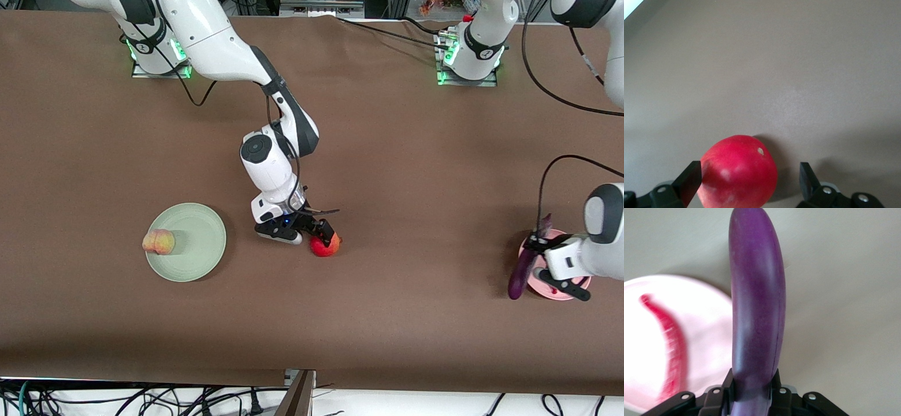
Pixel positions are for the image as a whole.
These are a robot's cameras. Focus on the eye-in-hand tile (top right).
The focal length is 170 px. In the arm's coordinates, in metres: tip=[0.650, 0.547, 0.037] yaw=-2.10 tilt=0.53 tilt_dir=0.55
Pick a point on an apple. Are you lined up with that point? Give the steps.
Apple: at (738, 171)
Spot straight below the gripper: (752, 165)
Gap right in the image ~ 0.001 m
Gap up in the image ~ 0.001 m
Image right, in the arm's axes = (cos(yaw), sin(yaw)) = (cos(-2.10), sin(-2.10)) = (-0.505, -0.863)
Image up, in the arm's axes = (-sin(yaw), cos(yaw)) = (0.863, -0.505)
Move = gap right * image right + gap up * image up = 0.001 * (-0.505, -0.863) + 0.001 * (0.863, -0.505) = (0.000, -0.001) m
Goal = tip + move = (0.650, 0.547) + (0.000, -0.001) = (0.650, 0.546) m
Distance to move = sqrt(0.000**2 + (-0.001)**2) = 0.001 m
Lined up (within 0.02 m)? 0.001 < 0.02, so yes
